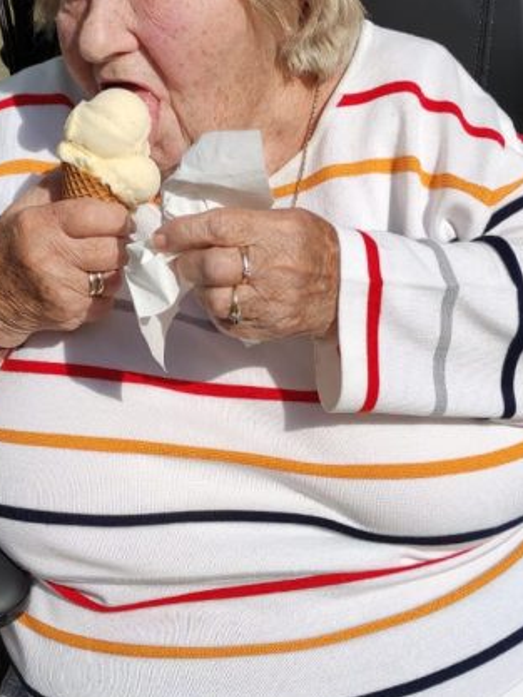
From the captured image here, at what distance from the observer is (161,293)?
128 centimetres

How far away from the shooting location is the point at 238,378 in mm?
1467

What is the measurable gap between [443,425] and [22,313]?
479 mm

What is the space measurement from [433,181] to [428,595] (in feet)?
1.60

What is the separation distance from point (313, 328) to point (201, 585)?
0.35m

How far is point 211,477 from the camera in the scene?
147 centimetres

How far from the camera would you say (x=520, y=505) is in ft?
5.01

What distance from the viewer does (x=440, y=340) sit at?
4.56 ft

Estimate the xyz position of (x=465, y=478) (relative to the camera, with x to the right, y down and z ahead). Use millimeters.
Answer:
(225, 144, 1467)

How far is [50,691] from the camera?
158cm

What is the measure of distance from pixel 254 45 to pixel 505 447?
0.54 m

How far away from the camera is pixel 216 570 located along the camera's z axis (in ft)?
4.83

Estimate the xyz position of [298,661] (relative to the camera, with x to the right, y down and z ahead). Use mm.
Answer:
(41, 353, 1485)

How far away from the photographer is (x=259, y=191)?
1.34 meters

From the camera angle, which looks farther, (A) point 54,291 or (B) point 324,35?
(B) point 324,35

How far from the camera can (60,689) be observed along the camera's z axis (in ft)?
5.14

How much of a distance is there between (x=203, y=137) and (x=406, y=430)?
39cm

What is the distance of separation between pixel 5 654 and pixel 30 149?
69 cm

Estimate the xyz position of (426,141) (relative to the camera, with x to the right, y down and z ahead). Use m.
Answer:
(0.20, -0.25, 1.59)
